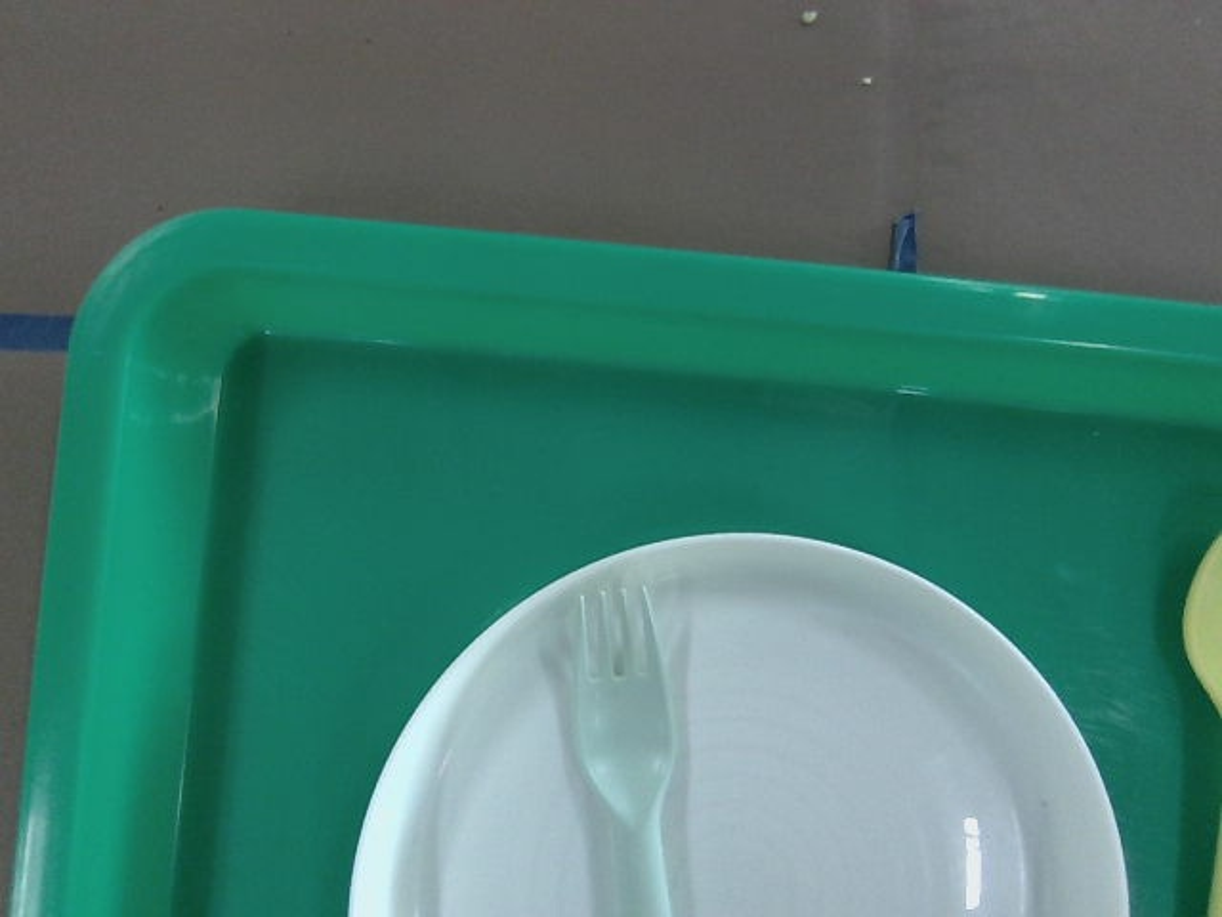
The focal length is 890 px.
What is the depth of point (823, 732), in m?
0.227
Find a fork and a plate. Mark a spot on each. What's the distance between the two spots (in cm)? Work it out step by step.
Fork: pixel (625, 725), depth ≈ 22.5 cm
Plate: pixel (881, 763), depth ≈ 22.7 cm
Difference in the image plane ≈ 6.6 cm
Depth difference = 22.7 − 22.5 = 0.2 cm
Straight-line distance = √(difference in the image plane² + depth difference²) = √(6.6² + 0.2²) = 6.6 cm
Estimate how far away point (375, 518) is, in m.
0.233
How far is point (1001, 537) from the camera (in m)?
0.237
